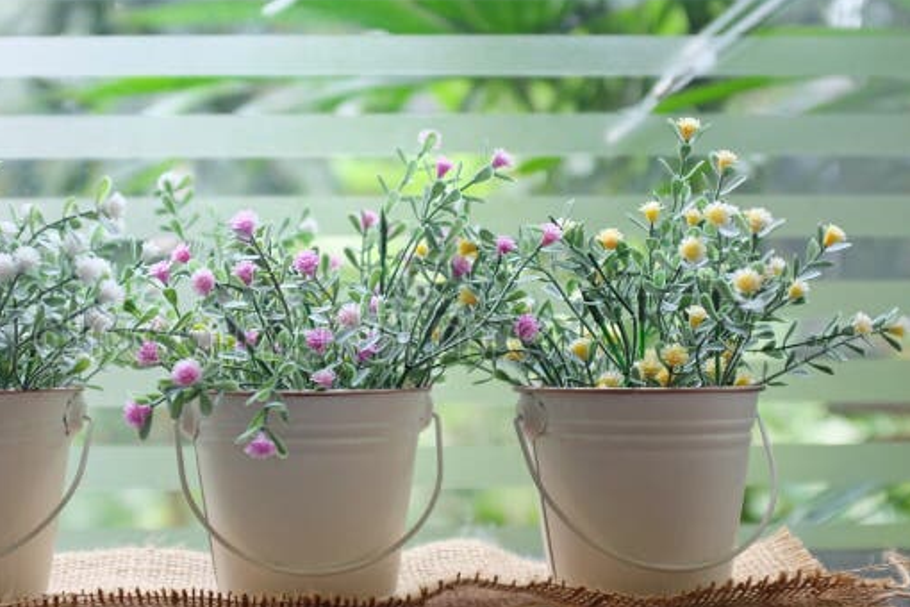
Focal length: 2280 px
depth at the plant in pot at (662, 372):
97.1 centimetres
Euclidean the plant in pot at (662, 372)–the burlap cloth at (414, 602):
14.4 centimetres
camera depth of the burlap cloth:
96.3 centimetres
